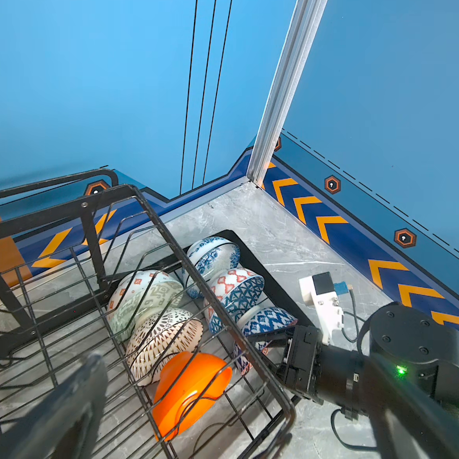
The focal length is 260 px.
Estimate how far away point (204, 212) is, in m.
0.65
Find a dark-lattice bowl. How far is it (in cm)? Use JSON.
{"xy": [162, 338], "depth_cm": 34.9}
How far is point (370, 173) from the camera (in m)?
0.59
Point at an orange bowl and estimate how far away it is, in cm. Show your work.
Location: (191, 387)
Edges: (162, 369), (206, 412)
Apparent size = √((206 - 162)² + (412 - 369)²) = 62 px
True size ≈ 8.1 cm
Depth = focal length × true size / apparent size = 260 × 8.1 / 62 = 34.0 cm
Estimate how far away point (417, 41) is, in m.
0.45
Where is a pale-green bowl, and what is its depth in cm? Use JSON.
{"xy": [146, 298], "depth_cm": 36.5}
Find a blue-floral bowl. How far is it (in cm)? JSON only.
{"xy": [211, 253], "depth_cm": 45.7}
